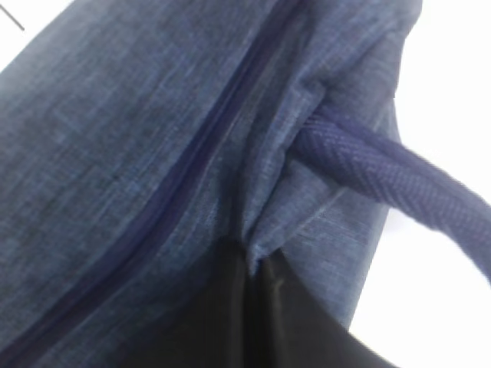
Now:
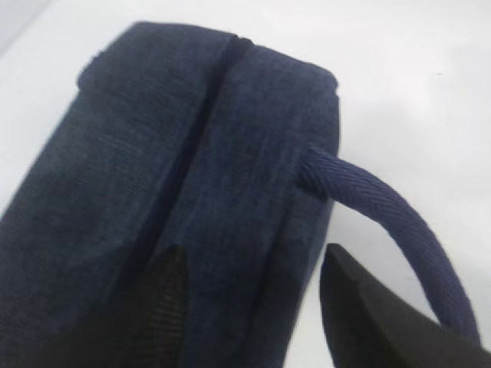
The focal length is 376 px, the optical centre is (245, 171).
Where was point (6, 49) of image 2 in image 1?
out of view
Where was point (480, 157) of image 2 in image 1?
out of view
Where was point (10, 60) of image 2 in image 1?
out of view
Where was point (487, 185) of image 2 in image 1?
out of view
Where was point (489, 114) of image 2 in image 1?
out of view
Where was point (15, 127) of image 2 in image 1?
out of view
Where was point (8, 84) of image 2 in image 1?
out of view
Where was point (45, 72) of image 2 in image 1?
out of view
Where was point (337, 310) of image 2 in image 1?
on the gripper
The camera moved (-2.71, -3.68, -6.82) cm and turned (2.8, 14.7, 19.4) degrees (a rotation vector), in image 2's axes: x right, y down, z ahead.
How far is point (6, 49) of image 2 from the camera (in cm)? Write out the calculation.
Match in image 1: out of view, so can't triangulate
Depth ≈ 36.8 cm
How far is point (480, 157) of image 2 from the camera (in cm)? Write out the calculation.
Match in image 1: out of view, so can't triangulate
Depth ≈ 26.1 cm
